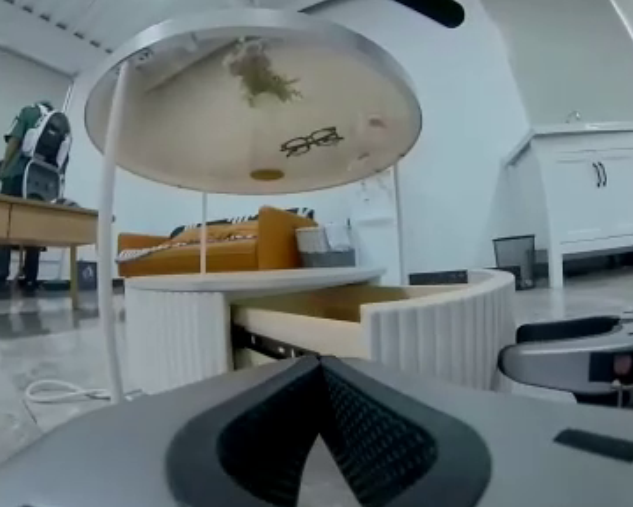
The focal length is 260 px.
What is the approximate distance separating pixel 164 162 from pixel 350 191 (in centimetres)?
126.3

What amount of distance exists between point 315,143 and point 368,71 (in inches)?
9.99

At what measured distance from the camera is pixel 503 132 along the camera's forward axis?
1518 mm

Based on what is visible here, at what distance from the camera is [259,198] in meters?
2.251

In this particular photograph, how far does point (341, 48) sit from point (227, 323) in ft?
0.968

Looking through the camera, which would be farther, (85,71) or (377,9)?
(85,71)

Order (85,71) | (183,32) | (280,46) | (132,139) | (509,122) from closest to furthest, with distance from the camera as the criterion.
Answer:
(183,32)
(280,46)
(132,139)
(509,122)
(85,71)

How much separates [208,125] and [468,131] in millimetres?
1873

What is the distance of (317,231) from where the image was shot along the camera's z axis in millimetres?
1384

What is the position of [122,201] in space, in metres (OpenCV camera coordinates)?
(-2.464, -0.613, 2.875)

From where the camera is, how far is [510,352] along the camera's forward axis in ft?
0.536

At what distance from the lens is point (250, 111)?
1.167 feet

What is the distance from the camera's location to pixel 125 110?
27.4 cm

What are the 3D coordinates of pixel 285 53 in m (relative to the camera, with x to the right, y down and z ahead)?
(-0.031, -0.205, 0.228)

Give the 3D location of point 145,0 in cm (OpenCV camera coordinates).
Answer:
(-181.8, -261.1, 176.5)

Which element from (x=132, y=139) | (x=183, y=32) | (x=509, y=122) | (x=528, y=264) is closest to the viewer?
(x=183, y=32)

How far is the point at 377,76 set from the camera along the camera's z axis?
0.266 meters

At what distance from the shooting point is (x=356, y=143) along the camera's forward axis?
0.489 m

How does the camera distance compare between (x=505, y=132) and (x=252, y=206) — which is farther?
(x=252, y=206)

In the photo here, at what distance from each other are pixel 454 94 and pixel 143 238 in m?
2.939

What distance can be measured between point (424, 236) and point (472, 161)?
62.6 cm

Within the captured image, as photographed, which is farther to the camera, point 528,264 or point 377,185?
point 377,185

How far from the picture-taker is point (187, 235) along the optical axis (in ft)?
7.229
